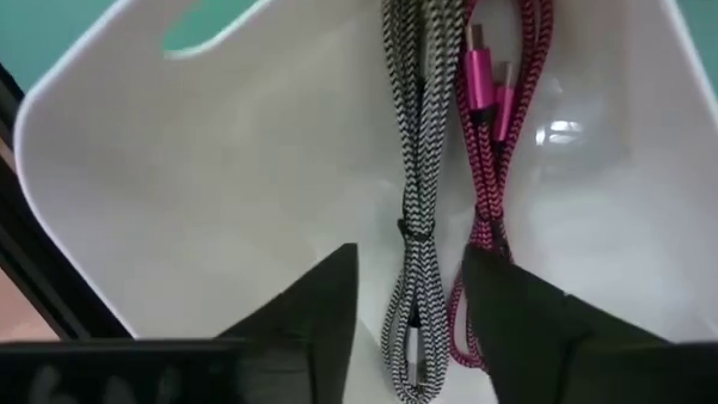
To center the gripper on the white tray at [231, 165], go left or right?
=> Left, as far as I can tell.
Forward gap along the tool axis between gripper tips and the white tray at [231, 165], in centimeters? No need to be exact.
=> The white tray at [231, 165] is 5 cm ahead.
